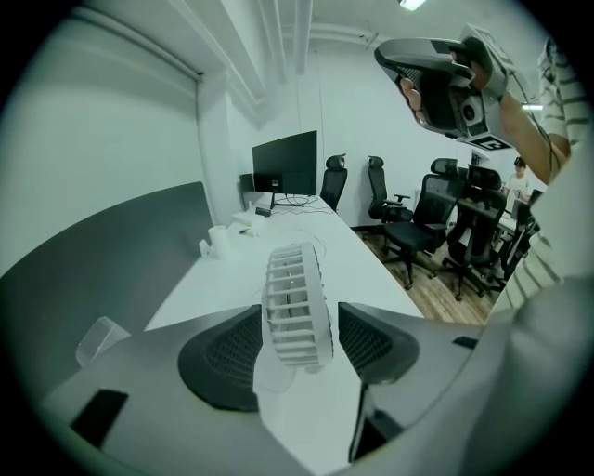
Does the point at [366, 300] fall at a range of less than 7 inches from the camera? No.
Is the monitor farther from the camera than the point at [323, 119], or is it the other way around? The point at [323, 119].
